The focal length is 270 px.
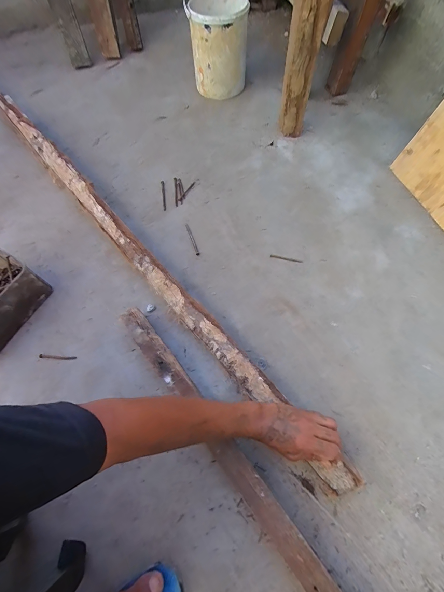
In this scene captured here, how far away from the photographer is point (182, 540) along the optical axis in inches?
16.28

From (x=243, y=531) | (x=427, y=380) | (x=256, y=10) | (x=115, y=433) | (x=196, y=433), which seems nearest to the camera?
(x=115, y=433)

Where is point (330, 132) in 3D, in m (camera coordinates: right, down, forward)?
(0.331, -0.500, 0.822)

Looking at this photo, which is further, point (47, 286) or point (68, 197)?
point (68, 197)

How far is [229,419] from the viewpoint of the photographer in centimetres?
37.7

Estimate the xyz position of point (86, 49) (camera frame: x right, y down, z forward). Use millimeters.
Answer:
(-656, -1194, 1302)

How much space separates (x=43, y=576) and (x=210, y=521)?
24.8 centimetres

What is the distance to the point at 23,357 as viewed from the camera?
1.792 ft

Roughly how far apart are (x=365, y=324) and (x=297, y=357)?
0.157 m

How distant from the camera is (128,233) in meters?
0.581

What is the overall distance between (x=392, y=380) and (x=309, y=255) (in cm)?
30.0

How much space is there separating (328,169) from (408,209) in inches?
9.11

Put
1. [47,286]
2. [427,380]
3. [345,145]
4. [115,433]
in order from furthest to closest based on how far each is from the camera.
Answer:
[345,145] → [47,286] → [427,380] → [115,433]

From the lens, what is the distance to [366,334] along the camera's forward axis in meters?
0.535

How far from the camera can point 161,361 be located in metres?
0.484

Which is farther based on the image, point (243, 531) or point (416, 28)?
point (416, 28)

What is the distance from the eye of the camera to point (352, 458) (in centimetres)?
44.9

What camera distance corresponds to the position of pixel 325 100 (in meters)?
0.894

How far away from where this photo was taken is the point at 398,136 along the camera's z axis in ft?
2.606

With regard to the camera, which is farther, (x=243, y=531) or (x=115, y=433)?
(x=243, y=531)

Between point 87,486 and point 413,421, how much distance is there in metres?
0.573

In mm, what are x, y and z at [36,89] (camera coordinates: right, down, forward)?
(-760, -846, 1103)

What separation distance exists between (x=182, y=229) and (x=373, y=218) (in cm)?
47.5
